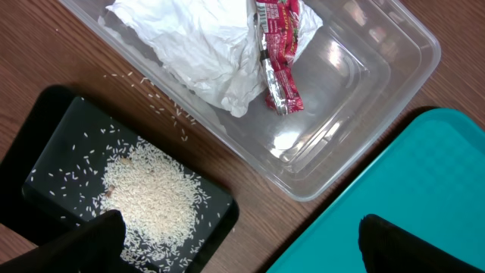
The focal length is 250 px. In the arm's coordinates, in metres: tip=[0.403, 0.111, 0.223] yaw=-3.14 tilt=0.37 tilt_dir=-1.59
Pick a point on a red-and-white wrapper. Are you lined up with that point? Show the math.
Red-and-white wrapper: pixel (276, 52)
Where the gripper would land: (241, 148)
Error right in the picture ≈ 0.037 m
Error up in the picture ≈ 0.111 m
Picture right, in the arm's axes = (cos(yaw), sin(yaw)) = (cos(-3.14), sin(-3.14)) = (-1.000, -0.002)
Picture up, in the arm's axes = (-sin(yaw), cos(yaw)) = (0.002, -1.000)
Move = error right × picture right + error up × picture up = 0.037 × (-1.000, -0.002) + 0.111 × (0.002, -1.000) = (-0.037, -0.111) m
Target = tip + move = (0.403, 0.111) + (-0.037, -0.111) = (0.366, 0.000) m
Distance to move = √((-0.037)² + (-0.111)²) = 0.117 m
Lined up (within 0.02 m)? 0.117 ≥ 0.02, so no
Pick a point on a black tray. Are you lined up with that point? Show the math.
Black tray: pixel (45, 144)
Where the gripper would land: (241, 148)
Error right in the picture ≈ -0.258 m
Error up in the picture ≈ 0.002 m
Picture right, in the arm's axes = (cos(yaw), sin(yaw)) = (cos(-3.14), sin(-3.14)) = (-1.000, -0.002)
Picture up, in the arm's axes = (-sin(yaw), cos(yaw)) = (0.002, -1.000)
Move = error right × picture right + error up × picture up = -0.258 × (-1.000, -0.002) + 0.002 × (0.002, -1.000) = (0.258, -0.001) m
Target = tip + move = (0.403, 0.111) + (0.258, -0.001) = (0.661, 0.110) m
Distance to move = √(0.258² + (-0.001)²) = 0.258 m
Lined up (within 0.02 m)? 0.258 ≥ 0.02, so no
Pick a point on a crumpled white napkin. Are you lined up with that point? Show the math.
Crumpled white napkin: pixel (204, 45)
Where the gripper would land: (241, 148)
Error right in the picture ≈ -0.043 m
Error up in the picture ≈ 0.121 m
Picture right, in the arm's axes = (cos(yaw), sin(yaw)) = (cos(-3.14), sin(-3.14)) = (-1.000, -0.002)
Picture up, in the arm's axes = (-sin(yaw), cos(yaw)) = (0.002, -1.000)
Move = error right × picture right + error up × picture up = -0.043 × (-1.000, -0.002) + 0.121 × (0.002, -1.000) = (0.043, -0.121) m
Target = tip + move = (0.403, 0.111) + (0.043, -0.121) = (0.446, -0.010) m
Distance to move = √(0.043² + (-0.121)²) = 0.128 m
Lined up (within 0.02 m)? 0.128 ≥ 0.02, so no
